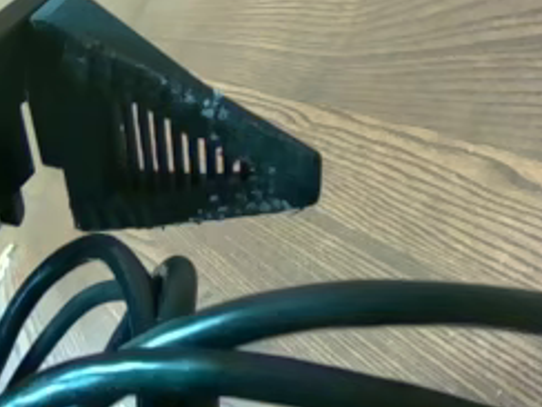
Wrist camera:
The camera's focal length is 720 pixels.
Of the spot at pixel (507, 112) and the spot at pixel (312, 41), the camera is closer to the spot at pixel (507, 112).
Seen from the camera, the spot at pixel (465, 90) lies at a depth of 44.3 cm.
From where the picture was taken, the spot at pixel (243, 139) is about 16.9 cm away.
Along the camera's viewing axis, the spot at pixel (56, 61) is 17.4 cm out.
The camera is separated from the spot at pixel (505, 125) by 40.9 cm.
